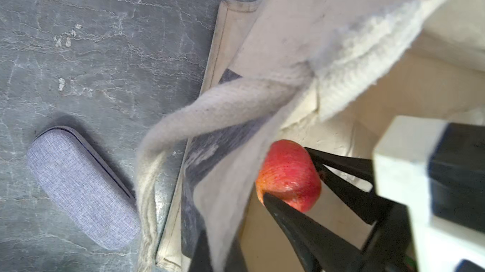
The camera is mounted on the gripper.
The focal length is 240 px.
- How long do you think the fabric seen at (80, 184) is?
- Around 6.2 inches.
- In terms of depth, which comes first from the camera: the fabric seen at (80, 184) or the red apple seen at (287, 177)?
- The red apple.
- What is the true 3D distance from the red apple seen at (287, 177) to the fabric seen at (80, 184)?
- Around 9.0 inches.
